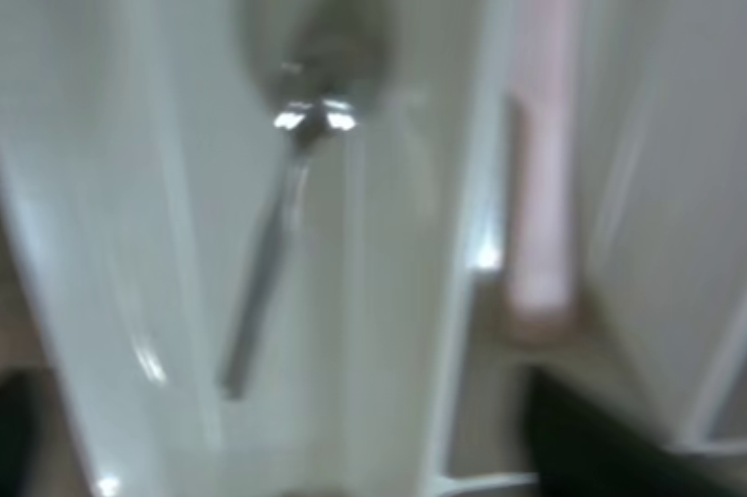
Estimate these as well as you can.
Q: Q: how far are the fingertips from the shiny metal spoon? Give it in meters.
A: 0.09 m
